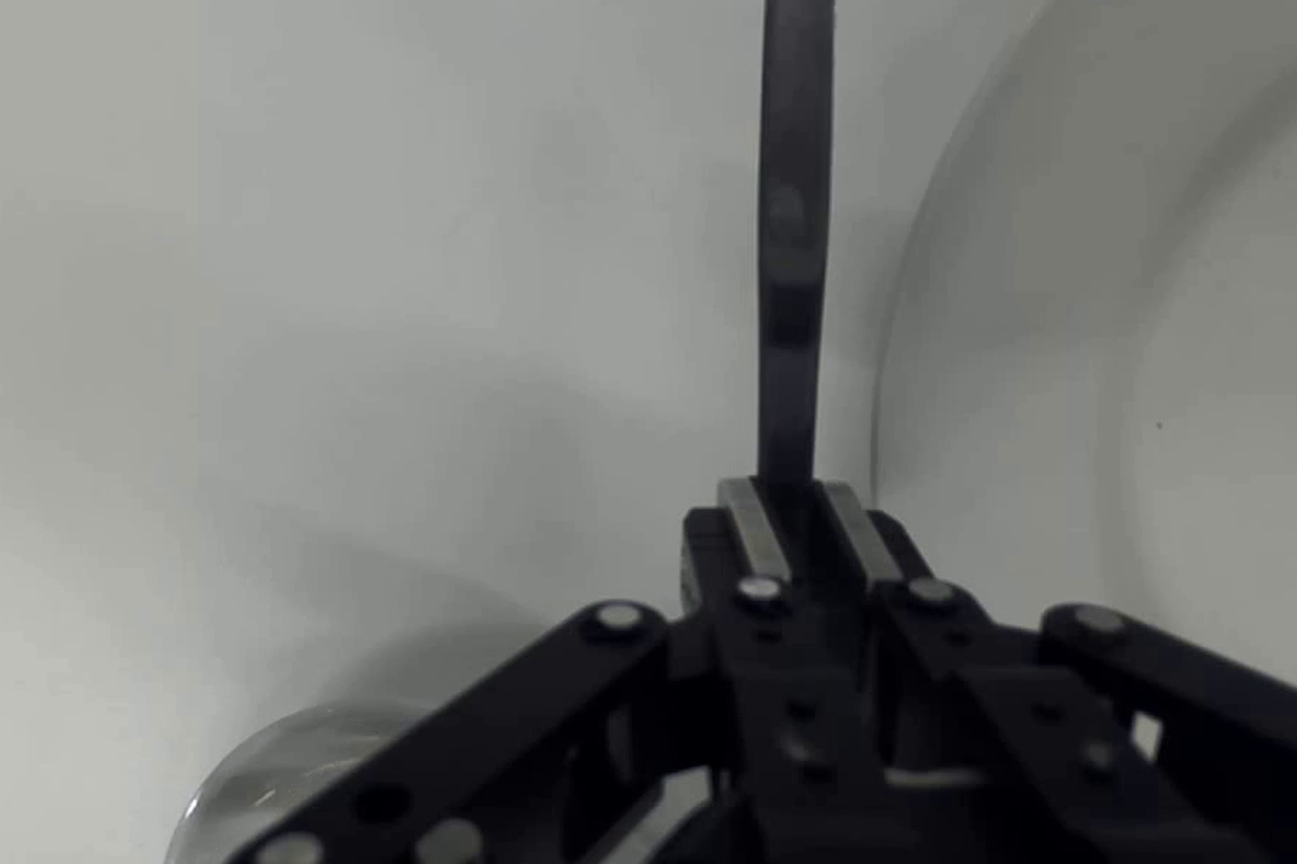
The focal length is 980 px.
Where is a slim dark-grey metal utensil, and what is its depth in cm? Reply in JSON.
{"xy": [795, 158], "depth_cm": 15.8}
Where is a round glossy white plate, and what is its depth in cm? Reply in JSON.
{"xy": [1024, 273], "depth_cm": 17.8}
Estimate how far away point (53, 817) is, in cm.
27.6
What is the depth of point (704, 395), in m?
0.21
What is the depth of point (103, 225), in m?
0.25
